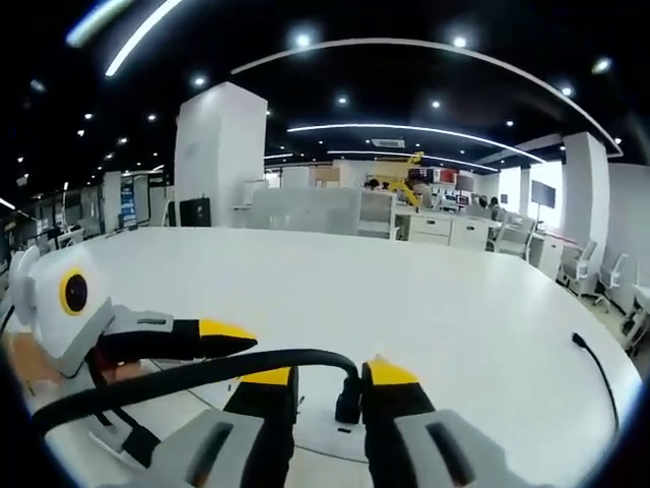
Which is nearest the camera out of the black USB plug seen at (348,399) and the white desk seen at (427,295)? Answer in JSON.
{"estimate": "black USB plug"}
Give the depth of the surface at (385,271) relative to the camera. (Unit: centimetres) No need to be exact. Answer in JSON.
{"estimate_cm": 40}
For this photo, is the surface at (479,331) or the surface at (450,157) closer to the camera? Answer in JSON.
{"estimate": "surface at (479,331)"}
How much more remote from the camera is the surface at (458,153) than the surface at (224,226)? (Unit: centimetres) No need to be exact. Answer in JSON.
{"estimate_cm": 211}
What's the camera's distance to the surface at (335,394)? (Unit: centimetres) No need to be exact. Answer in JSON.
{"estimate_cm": 14}
